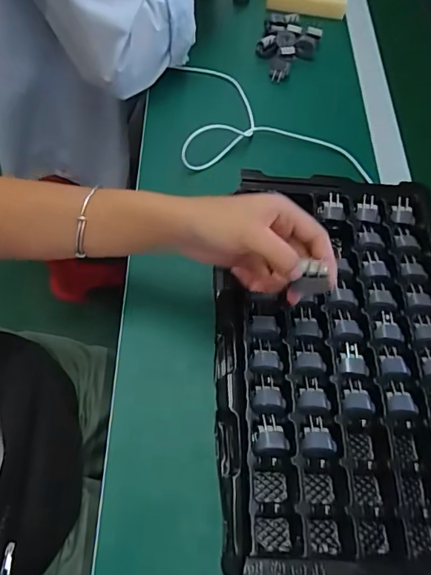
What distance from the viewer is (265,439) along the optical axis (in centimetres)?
36.6

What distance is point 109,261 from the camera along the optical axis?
1.128m

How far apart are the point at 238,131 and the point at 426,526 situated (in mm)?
439

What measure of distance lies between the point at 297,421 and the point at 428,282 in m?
0.193

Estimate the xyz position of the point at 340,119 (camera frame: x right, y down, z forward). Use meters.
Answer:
(0.164, -0.222, 0.618)

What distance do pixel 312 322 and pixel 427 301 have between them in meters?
0.113

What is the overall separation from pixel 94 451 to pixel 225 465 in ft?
0.788

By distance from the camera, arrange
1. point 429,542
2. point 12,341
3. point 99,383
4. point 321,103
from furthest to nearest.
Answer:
1. point 321,103
2. point 99,383
3. point 12,341
4. point 429,542

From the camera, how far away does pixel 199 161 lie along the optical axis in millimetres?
545

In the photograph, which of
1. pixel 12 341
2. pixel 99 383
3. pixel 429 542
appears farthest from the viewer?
pixel 99 383

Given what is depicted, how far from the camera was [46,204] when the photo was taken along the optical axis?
37.9 centimetres

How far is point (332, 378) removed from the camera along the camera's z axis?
39.1cm

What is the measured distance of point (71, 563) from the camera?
45.5 centimetres

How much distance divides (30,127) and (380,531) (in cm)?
71.7

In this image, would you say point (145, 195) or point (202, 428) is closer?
point (145, 195)

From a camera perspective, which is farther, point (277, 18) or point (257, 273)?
point (277, 18)

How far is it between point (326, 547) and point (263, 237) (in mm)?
240

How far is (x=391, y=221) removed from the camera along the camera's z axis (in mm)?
481

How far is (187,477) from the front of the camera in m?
0.395

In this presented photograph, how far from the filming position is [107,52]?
19.80 inches

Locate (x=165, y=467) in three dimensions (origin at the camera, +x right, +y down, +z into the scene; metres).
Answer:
(-0.044, 0.156, 0.399)

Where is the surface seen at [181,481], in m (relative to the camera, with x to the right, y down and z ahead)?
(-0.030, 0.165, 0.393)
